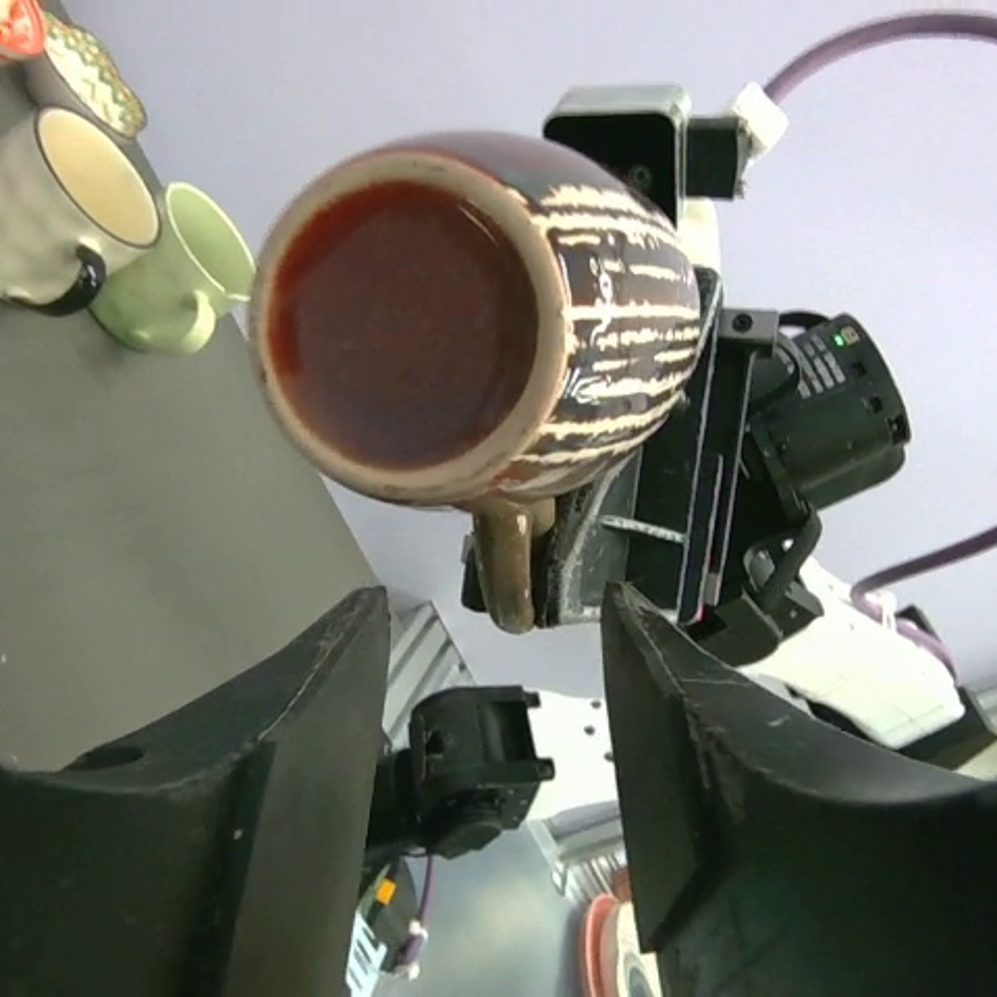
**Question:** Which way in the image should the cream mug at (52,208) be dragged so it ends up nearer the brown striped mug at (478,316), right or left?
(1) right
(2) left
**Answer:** (1) right

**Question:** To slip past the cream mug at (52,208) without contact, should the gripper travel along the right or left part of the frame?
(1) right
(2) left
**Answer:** (1) right

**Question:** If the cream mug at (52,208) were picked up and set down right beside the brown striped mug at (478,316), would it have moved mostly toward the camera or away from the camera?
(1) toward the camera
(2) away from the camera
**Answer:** (1) toward the camera

